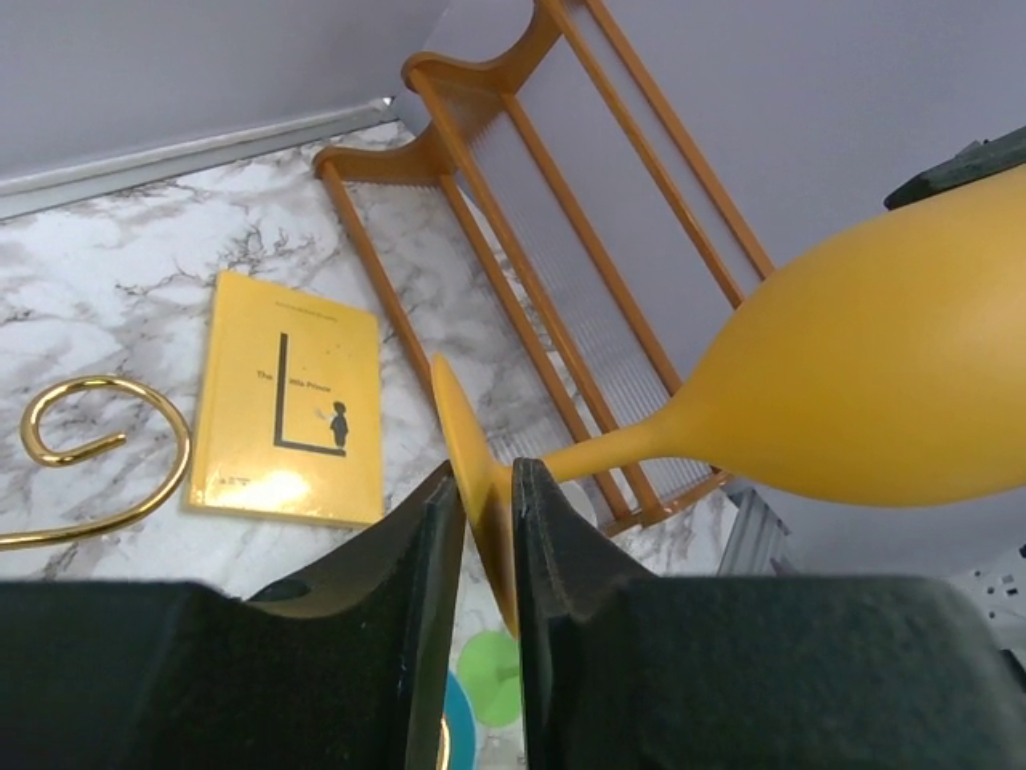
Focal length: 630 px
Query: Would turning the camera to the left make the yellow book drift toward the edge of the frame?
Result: no
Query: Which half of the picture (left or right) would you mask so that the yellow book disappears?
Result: left
